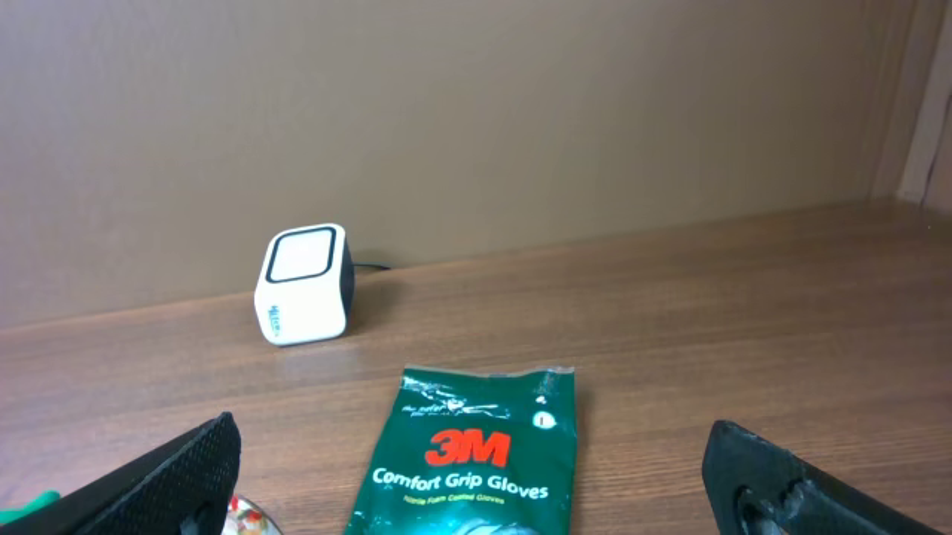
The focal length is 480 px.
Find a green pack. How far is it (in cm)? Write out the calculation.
Location: (470, 470)
Edges: (375, 451), (574, 451)
Apparent size = 574 - 375 = 199 px
True size ~ 13.4 cm
Depth = focal length * true size / apparent size = 480 * 13.4 / 199 = 32.3 cm
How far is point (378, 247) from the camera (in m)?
0.631
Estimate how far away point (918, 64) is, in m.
0.552
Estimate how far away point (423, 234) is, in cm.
62.5
